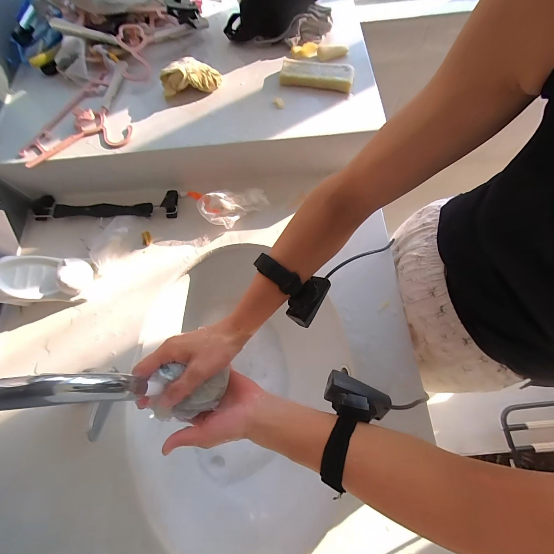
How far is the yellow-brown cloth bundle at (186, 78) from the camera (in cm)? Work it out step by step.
Edges: (160, 81), (221, 74)
True span ≈ 10.9 cm
Span in pixels = sqrt((221 - 160)^2 + (81 - 74)^2) = 61 px
Focal length ≈ 260 px
Depth = focal length * true span / span in pixels = 260 * 10.9 / 61 = 46.5 cm
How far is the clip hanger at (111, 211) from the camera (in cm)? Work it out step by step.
Edges: (31, 206), (177, 203)
True span ≈ 28.6 cm
Span in pixels = sqrt((177 - 31)^2 + (206 - 203)^2) = 146 px
Depth = focal length * true span / span in pixels = 260 * 28.6 / 146 = 50.9 cm
